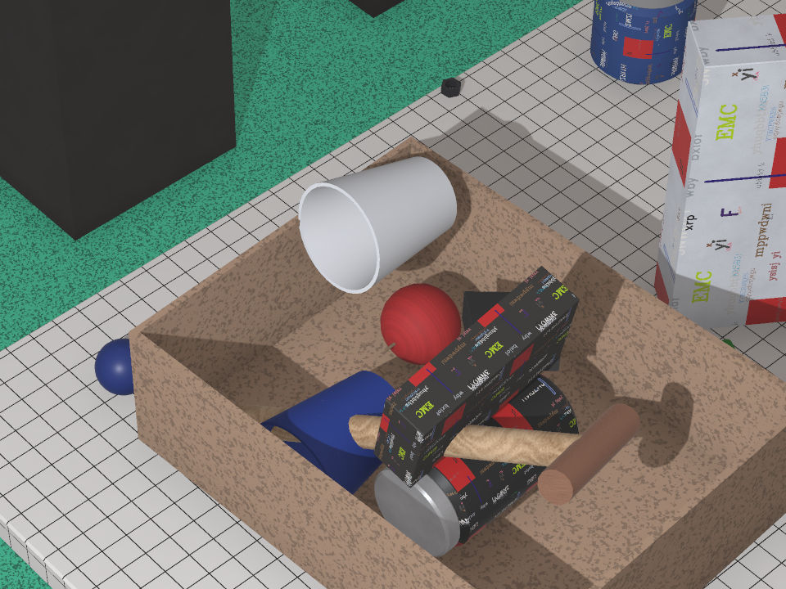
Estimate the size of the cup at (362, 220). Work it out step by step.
True size ≈ 12.0 cm
Endpoints: (311, 259), (436, 165)
Size in the image = √((436 - 311)² + (259 - 165)²) = 156 px
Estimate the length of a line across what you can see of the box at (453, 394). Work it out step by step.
True size ≈ 18.1 cm
Endpoints: (380, 459), (570, 291)
Size in the image = √((570 - 380)² + (459 - 291)²) = 254 px
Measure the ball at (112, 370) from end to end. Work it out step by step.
True size ≈ 4.1 cm
Endpoints: (110, 341), (115, 394)
Size in the image = √((115 - 110)² + (394 - 341)²) = 53 px
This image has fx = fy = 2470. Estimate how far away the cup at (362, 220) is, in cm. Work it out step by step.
Distance = focal length × true size / size in the image = 2470 × 12.0 / 156 = 190.0 cm
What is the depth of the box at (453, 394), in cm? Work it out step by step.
Distance = focal length × true size / size in the image = 2470 × 18.1 / 254 = 176.0 cm
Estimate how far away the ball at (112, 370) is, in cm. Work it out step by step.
Distance = focal length × true size / size in the image = 2470 × 4.1 / 53 = 191.1 cm
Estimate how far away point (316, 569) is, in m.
1.80
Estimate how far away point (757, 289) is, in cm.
196.0
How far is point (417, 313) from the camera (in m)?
1.91
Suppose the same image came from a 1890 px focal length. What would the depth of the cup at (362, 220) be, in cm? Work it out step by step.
Distance = focal length × true size / size in the image = 1890 × 12.0 / 156 = 145.4 cm
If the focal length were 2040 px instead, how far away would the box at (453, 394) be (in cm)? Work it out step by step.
Distance = focal length × true size / size in the image = 2040 × 18.1 / 254 = 145.4 cm
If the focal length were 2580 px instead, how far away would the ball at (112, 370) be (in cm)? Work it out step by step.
Distance = focal length × true size / size in the image = 2580 × 4.1 / 53 = 199.6 cm
